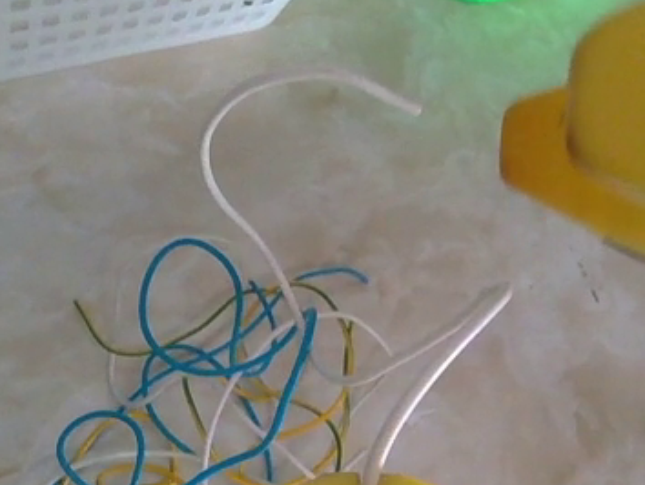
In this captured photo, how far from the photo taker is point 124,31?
0.936ft

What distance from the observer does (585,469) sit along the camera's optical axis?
0.28 m

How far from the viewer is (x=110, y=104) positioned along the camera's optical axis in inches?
11.90

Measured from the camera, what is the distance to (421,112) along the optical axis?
35.0 cm

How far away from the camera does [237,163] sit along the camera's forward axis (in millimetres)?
306

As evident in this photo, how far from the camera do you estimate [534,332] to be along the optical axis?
305mm

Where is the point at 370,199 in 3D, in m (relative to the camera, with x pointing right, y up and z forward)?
(0.021, 0.019, 0.316)

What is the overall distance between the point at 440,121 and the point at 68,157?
0.564 feet

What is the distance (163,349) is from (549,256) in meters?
0.18

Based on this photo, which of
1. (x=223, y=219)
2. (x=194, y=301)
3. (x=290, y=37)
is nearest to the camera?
(x=194, y=301)

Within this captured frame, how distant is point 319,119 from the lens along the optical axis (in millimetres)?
330

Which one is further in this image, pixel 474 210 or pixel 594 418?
pixel 474 210

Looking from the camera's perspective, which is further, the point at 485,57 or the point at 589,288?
the point at 485,57

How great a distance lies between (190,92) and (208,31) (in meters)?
0.03

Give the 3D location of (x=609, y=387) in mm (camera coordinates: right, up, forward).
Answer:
(124, -62, 301)

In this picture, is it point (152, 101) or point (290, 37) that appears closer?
point (152, 101)

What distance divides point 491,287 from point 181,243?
5.18 inches

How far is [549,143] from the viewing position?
125mm

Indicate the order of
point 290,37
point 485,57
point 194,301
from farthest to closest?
point 485,57, point 290,37, point 194,301

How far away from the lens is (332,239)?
300 mm

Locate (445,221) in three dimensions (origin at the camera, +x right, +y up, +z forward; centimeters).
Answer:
(5.5, 0.9, 32.1)

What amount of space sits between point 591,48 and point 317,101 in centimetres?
27.2

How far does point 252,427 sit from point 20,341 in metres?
0.08
